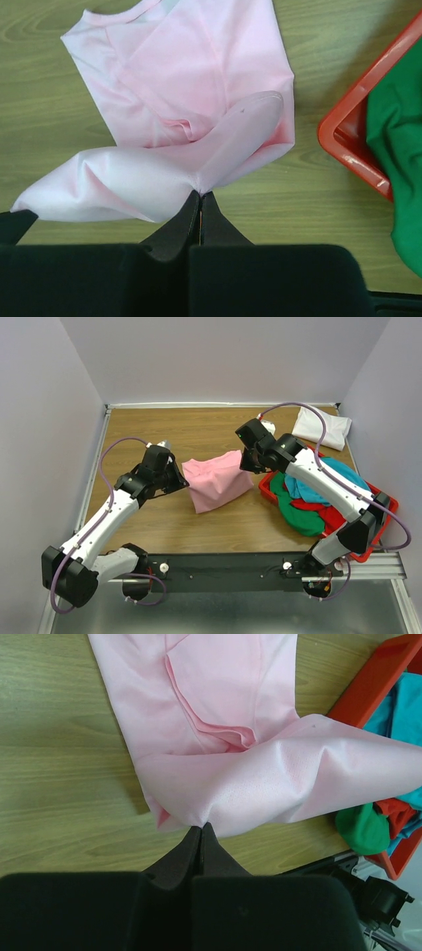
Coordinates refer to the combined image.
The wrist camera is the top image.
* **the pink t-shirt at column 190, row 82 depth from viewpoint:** 34 cm.
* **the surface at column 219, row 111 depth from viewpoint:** 34 cm.
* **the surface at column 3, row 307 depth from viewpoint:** 3 cm.
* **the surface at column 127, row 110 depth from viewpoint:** 37 cm.
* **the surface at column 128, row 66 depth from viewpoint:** 36 cm.
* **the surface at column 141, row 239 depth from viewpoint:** 43 cm.
